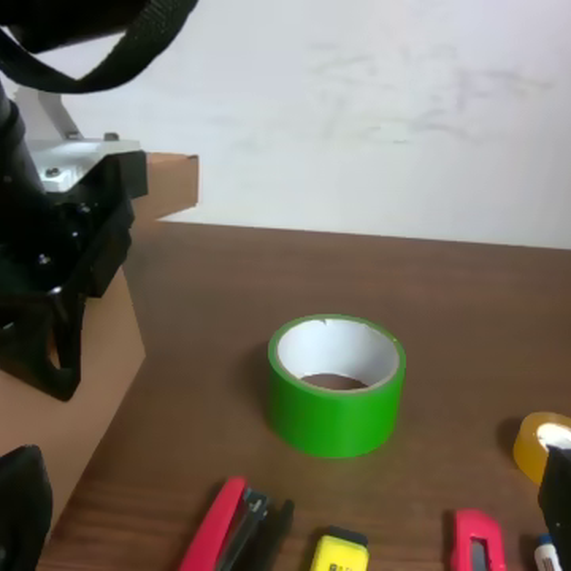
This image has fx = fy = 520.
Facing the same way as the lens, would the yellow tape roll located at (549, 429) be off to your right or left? right
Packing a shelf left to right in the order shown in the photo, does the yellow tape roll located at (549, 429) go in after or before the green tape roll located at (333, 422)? after
